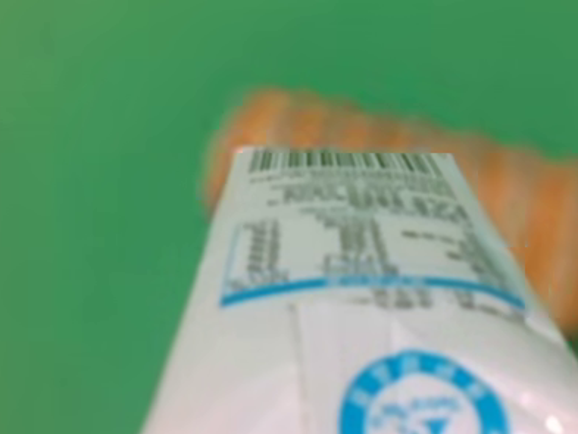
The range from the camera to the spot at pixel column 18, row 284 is 34.2 cm.
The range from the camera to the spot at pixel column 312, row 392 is 7.2 cm.
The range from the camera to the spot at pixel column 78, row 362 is 34.0 cm.
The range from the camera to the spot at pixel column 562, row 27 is 32.5 cm.
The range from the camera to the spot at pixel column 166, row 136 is 34.1 cm.
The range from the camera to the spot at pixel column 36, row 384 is 34.0 cm.
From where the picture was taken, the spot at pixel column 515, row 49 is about 32.7 cm away.
